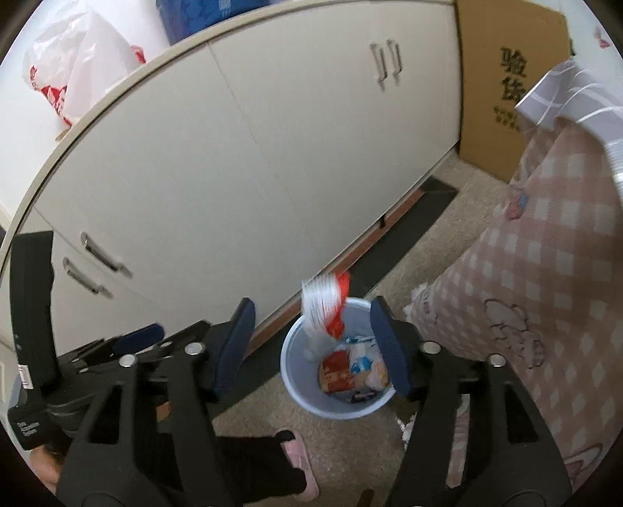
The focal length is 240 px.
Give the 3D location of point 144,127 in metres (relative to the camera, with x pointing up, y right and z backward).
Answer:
(0.165, -0.246, -0.258)

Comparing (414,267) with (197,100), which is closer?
(197,100)

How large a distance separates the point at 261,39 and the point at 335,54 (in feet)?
0.539

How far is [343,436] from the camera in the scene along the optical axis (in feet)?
1.630

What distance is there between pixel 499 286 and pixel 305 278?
0.622 m

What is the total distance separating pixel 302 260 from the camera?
0.666 metres

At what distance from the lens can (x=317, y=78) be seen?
38.9cm

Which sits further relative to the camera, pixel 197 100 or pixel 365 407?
pixel 365 407

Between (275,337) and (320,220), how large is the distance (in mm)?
416

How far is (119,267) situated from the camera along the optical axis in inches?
13.16

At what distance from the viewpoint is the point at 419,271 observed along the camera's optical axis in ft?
2.403

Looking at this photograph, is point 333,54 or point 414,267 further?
point 414,267

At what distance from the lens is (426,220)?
837mm

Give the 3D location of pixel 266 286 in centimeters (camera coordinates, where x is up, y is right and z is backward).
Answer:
(-12.3, -12.5, -62.8)

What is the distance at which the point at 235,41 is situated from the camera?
0.864ft

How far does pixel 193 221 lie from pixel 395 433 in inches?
27.93

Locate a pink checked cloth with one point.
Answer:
[545, 273]

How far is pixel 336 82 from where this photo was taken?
0.418 meters
